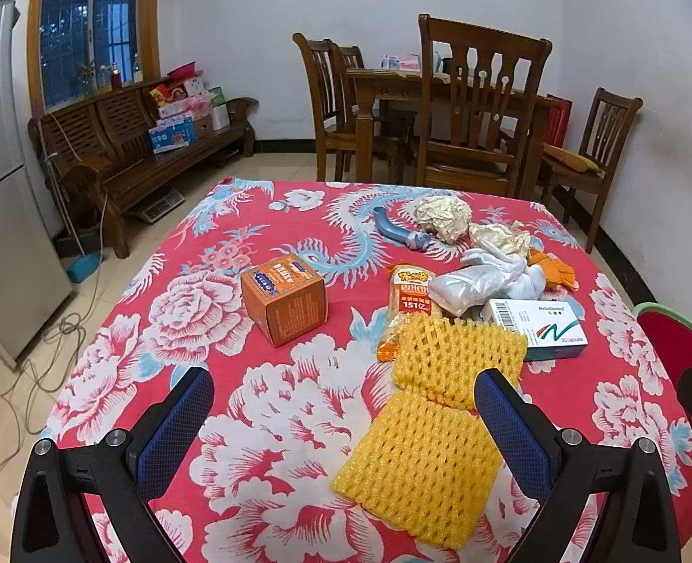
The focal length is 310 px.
Input: Estimate, in the real 3D scene, the distance from the spot at (258, 119) to the spot at (294, 264).
Output: 266.1 centimeters
Input: the spot at (187, 154) or the spot at (171, 318) nearer to camera
Output: The spot at (171, 318)
Input: I want to know how far the spot at (395, 418) is from the camera.
Output: 16.6 centimeters
Input: So how far away from us is the spot at (289, 182) in this picture?
Output: 48.6 centimeters
Input: What's the depth to the spot at (410, 371)?
Output: 18.9 centimeters
Input: From the camera, how far is the spot at (258, 119)?
Output: 237.3 centimeters
